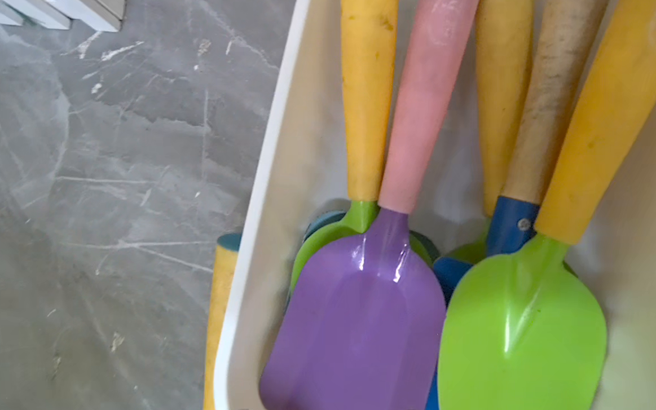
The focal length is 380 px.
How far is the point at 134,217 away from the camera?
0.754 ft

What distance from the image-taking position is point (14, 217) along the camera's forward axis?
24.1 centimetres

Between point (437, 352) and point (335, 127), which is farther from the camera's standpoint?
point (335, 127)

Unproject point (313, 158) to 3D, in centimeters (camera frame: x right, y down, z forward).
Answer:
(-0.7, -2.1, 19.1)

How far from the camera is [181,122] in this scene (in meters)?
0.232

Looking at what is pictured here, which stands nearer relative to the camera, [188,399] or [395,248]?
[395,248]

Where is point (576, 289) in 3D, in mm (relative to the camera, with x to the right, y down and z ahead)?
(108, 34, 169)

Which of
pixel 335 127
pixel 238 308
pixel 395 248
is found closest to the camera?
pixel 238 308

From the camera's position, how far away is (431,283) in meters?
0.171

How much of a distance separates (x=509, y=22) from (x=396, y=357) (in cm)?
14.8

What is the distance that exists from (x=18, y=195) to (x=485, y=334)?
288mm

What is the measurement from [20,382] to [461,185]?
290 mm

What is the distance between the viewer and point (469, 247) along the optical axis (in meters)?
0.196

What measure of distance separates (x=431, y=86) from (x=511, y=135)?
0.158ft

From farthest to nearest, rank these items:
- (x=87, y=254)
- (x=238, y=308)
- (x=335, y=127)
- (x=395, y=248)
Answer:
(x=87, y=254), (x=335, y=127), (x=395, y=248), (x=238, y=308)

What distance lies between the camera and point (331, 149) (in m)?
0.204

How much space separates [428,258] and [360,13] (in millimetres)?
109

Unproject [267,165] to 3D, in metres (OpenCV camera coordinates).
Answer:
(-0.024, -0.015, 0.154)

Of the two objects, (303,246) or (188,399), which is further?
(188,399)

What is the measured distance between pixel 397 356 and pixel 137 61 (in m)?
0.223

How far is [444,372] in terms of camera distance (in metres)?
0.161

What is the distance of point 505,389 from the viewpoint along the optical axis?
164 mm

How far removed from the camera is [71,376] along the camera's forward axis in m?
0.226
